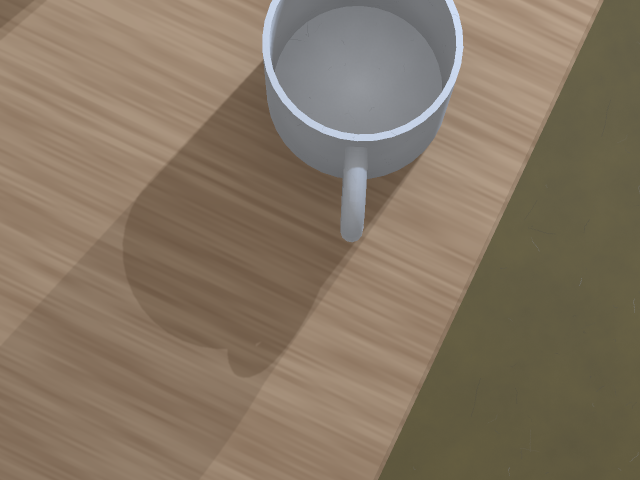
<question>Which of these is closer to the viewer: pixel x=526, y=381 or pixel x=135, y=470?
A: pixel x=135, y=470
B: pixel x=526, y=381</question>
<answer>A</answer>
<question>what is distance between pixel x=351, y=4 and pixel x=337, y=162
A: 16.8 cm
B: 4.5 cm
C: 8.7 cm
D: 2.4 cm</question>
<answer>C</answer>
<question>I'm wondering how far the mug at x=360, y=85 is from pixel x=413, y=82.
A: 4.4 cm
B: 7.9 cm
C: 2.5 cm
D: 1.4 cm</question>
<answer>C</answer>
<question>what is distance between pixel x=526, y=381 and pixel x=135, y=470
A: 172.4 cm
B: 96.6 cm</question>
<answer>B</answer>
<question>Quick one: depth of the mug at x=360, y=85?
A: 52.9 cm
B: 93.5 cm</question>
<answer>B</answer>
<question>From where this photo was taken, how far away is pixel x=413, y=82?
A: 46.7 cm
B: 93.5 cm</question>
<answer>B</answer>
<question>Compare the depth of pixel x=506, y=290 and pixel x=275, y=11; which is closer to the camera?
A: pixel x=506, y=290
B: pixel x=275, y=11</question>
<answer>B</answer>
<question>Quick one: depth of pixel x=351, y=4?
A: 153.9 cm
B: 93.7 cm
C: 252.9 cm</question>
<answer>B</answer>
